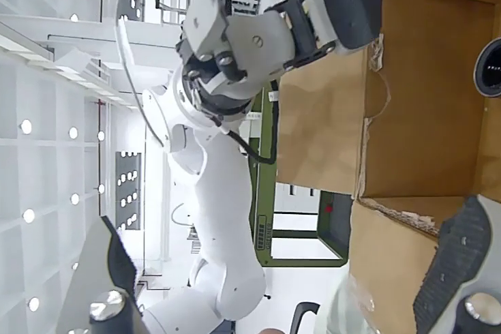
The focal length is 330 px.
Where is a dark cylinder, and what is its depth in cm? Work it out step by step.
Location: (498, 65)
Edges: (493, 97), (499, 37)
Size in pixels = sqrt((499 - 493)**2 + (97 - 37)**2) = 60 px
True size ~ 5.1 cm
Distance = focal length * true size / size in pixels = 330 * 5.1 / 60 = 28.0 cm
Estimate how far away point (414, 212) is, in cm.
28.0
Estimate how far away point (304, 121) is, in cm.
39.1
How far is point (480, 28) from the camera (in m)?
0.353
